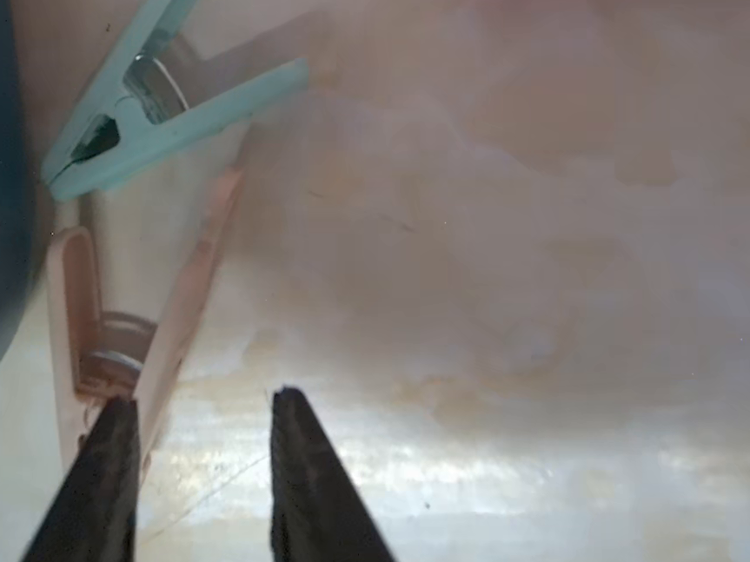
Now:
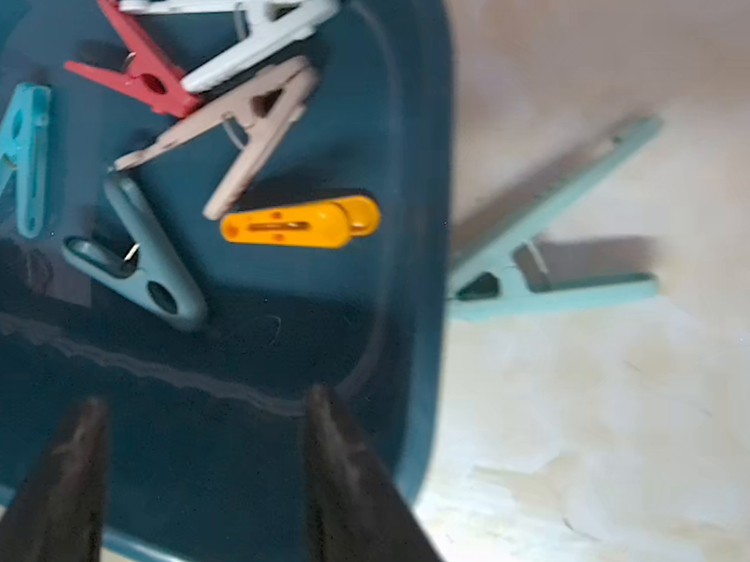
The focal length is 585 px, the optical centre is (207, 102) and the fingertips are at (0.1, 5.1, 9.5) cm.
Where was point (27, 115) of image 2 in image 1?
out of view
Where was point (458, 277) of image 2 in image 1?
[66, 136]
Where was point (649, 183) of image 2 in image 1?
out of view
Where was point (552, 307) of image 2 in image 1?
[180, 135]
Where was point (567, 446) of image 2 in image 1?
[262, 325]
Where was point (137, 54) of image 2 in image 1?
out of view
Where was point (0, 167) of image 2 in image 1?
out of view
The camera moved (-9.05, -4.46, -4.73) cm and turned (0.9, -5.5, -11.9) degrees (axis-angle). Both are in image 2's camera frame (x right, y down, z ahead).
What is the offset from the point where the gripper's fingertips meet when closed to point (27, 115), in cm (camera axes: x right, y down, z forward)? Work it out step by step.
Match in image 1: out of view, so can't triangulate
Estimated depth ≈ 23.3 cm
Right of the camera = (x - centre x) * depth / focal length = (27 - 207) * 23.3 / 585 = -7.2 cm
Down from the camera = (y - centre y) * depth / focal length = (115 - 102) * 23.3 / 585 = 0.5 cm
Offset = (right, down, depth) - fingertips = (-7.2, 0.5, 23.3) - (0.1, 5.1, 9.5) = (-7.3, -4.6, 13.8) cm
Between the fingers? no
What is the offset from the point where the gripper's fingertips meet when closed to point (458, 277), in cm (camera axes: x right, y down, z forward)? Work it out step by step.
Match in image 1: (66, 136)
Lens distortion: small
With the camera's turn undone = (66, 136) rotated by (-0.9, 5.5, 11.9) degrees = (119, 121)
Parallax in x = 119 - 458 = -339 px
Pixels from centre = 119 - 207 = -88 px
Depth = (focal length * move right - pixels from centre * move ahead) / parallax = (585 * (-9.05) - (-88) * (-4.73)) / (-339) = (-5294.25 - 416.24) / (-339) = -5710.49 / (-339) = 16.8 cm
Right of the camera ≈ 7.2 cm
Down from the camera ≈ 4.7 cm
Offset = (right, down, depth) - fingertips = (7.2, 4.7, 16.8) - (0.1, 5.1, 9.5) = (7.1, -0.4, 7.3) cm
Between the fingers? no
